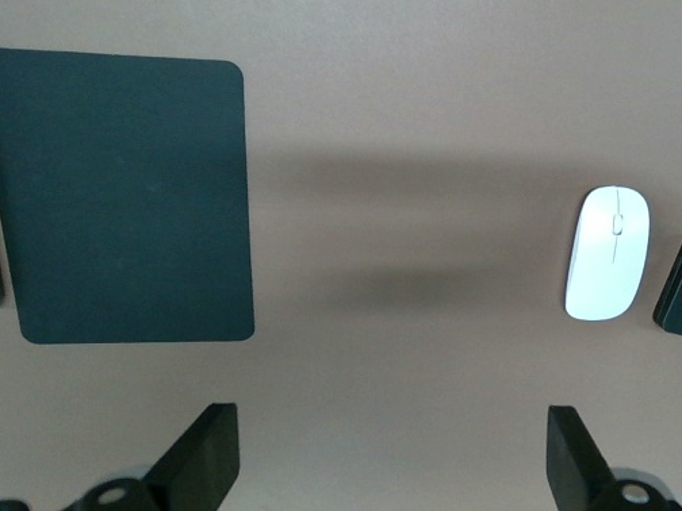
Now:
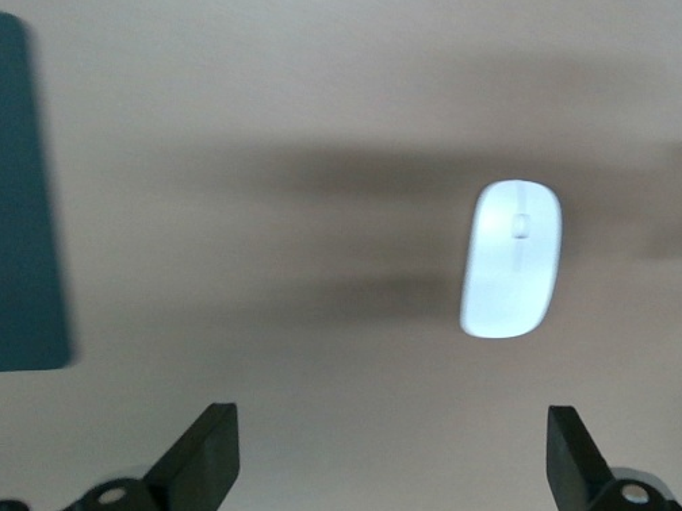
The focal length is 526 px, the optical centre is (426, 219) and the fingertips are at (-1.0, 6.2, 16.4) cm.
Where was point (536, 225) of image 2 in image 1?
[630, 224]
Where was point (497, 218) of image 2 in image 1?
[598, 217]
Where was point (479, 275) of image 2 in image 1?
[580, 264]
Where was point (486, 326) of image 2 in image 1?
[582, 309]
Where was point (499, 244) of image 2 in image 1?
[599, 239]
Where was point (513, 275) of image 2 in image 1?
[609, 265]
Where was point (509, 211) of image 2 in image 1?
[609, 212]
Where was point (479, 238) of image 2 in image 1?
[582, 233]
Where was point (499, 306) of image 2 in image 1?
[595, 292]
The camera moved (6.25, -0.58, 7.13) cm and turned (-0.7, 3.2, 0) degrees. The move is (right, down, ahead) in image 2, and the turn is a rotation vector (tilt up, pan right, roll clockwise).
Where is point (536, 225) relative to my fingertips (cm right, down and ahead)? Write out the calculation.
Match in image 1: (630, 224)
Lens distortion: small
Corrected for the turn = (630, 224) rotated by (0.7, -3.2, 0) degrees = (597, 218)
Disparity in x = 597 - 536 = 61 px
Pixels from centre = 597 - 426 = 171 px
Depth = (focal length * move right - pixels from centre * move ahead) / disparity = (526 * 6.25 - 171 * 7.13) / 61 = (3287.5 - 1219.23) / 61 = 2068.27 / 61 = 33.9 cm
Right of the camera = (x - centre x) * depth / focal length = (536 - 426) * 33.9 / 526 = 7.1 cm
Down from the camera = (y - centre y) * depth / focal length = (225 - 219) * 33.9 / 526 = 0.4 cm
Offset = (right, down, depth) - fingertips = (7.1, 0.4, 33.9) - (-1.0, 6.2, 16.4) = (8.1, -5.8, 17.5) cm
Would closing now pinch that exact spot? no
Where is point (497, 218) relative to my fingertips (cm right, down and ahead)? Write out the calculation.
Match in image 1: (598, 217)
Lens distortion: small
Corrected for the turn = (598, 217) rotated by (0.7, -3.2, 0) degrees = (566, 211)
Disparity in x = 566 - 497 = 69 px
Pixels from centre = 566 - 426 = 140 px
Depth = (focal length * move right - pixels from centre * move ahead) / disparity = (526 * 6.25 - 140 * 7.13) / 69 = (3287.5 - 998.2) / 69 = 2289.3 / 69 = 33.2 cm
Right of the camera = (x - centre x) * depth / focal length = (497 - 426) * 33.2 / 526 = 4.5 cm
Down from the camera = (y - centre y) * depth / focal length = (218 - 219) * 33.2 / 526 = -0.1 cm
Offset = (right, down, depth) - fingertips = (4.5, -0.1, 33.2) - (-1.0, 6.2, 16.4) = (5.5, -6.3, 16.8) cm
Would closing now pinch that exact spot? no
